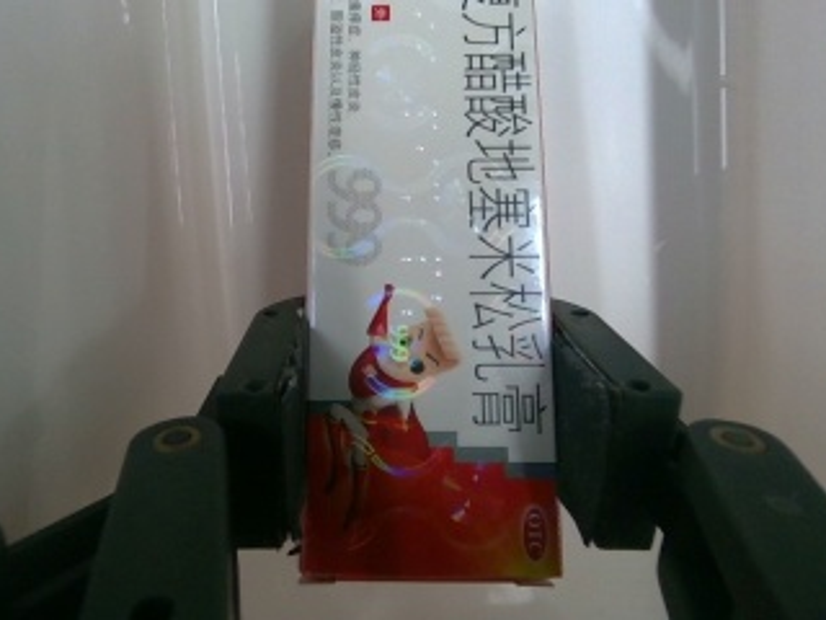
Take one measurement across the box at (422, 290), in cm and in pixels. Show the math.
Physical span ≈ 3.9 cm
Edges: (311, 290), (545, 290)
Apparent span = 545 - 311 = 234 px
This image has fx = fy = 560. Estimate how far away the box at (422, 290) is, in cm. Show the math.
Distance from the camera = focal length × physical span / apparent span = 560 × 3.9 / 234 = 9.3 cm
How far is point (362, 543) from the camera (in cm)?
8.5
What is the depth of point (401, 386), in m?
0.089
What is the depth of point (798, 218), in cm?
17.5
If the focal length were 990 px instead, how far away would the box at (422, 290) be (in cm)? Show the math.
Distance from the camera = focal length × physical span / apparent span = 990 × 3.9 / 234 = 16.5 cm
